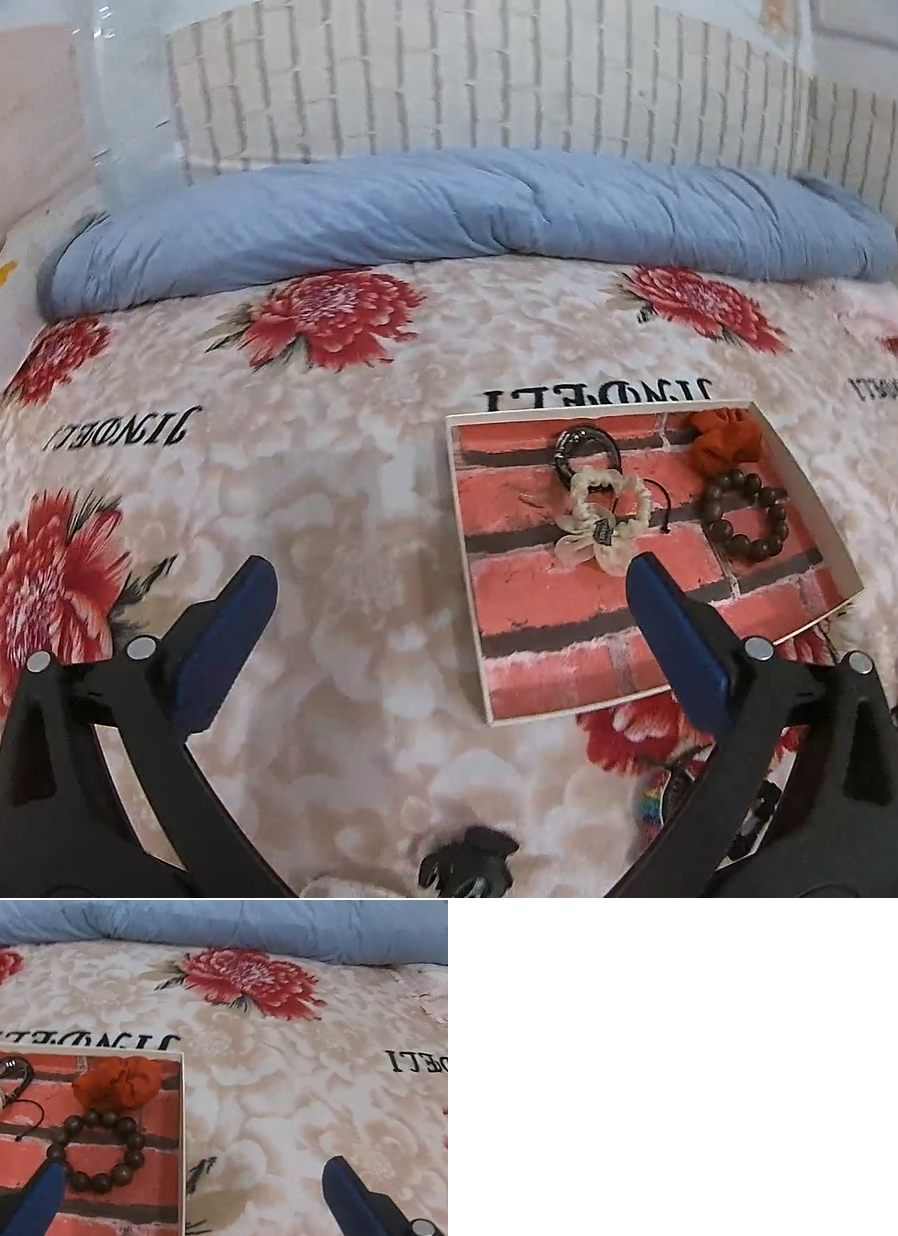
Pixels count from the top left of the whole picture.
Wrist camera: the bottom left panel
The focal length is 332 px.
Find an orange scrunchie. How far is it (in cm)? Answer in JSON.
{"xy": [119, 1083], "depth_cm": 30.6}
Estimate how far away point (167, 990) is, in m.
0.54
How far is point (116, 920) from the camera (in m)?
0.65
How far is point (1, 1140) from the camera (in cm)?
29.4
